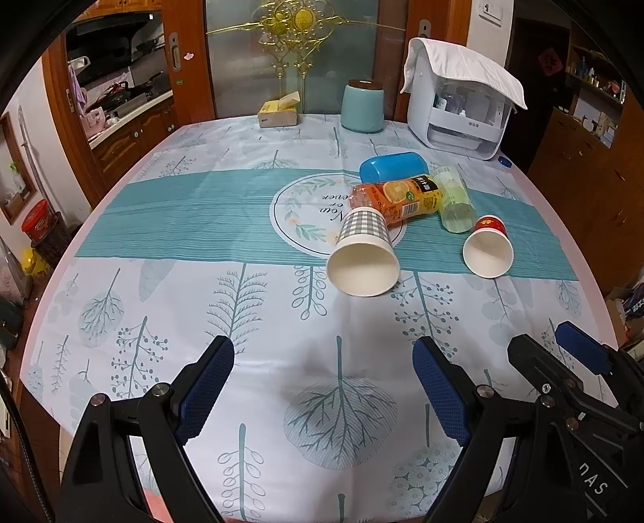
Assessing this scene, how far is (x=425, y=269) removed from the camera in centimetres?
29.2

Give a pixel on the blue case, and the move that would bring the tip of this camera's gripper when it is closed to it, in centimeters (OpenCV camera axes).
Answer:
[393, 169], offset (11.1, -19.2, 21.2)

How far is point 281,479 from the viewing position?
0.152 meters

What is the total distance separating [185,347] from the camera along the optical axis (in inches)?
8.68

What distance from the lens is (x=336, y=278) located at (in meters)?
0.256

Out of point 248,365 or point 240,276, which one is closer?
point 248,365

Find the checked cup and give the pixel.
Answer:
[364,252]

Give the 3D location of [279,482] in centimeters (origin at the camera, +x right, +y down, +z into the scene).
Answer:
(-3.4, 17.5, 15.1)

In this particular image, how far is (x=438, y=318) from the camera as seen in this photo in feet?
0.822

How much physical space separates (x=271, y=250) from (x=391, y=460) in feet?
0.871

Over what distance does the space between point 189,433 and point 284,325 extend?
7.13 inches

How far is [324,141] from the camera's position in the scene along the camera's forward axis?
504 millimetres

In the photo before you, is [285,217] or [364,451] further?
[285,217]

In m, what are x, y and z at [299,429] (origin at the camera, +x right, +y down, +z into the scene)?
(-0.018, 0.134, 0.182)

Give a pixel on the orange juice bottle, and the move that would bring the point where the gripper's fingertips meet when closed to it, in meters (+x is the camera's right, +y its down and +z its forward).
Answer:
[399, 199], offset (0.099, -0.127, 0.161)

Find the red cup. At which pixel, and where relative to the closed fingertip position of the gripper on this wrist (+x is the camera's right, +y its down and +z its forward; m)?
[488, 252], offset (0.224, -0.063, 0.145)

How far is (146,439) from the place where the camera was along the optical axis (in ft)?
0.149

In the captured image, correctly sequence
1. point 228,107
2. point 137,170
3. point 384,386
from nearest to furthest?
point 384,386 → point 137,170 → point 228,107

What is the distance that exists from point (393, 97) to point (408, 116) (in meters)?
0.151

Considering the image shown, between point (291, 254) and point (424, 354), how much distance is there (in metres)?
0.224

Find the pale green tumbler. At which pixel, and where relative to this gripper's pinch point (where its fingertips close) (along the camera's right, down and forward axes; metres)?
[455, 203], offset (0.186, -0.130, 0.165)

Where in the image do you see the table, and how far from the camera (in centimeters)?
[121, 322], 22.8 centimeters

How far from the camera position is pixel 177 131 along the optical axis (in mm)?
610
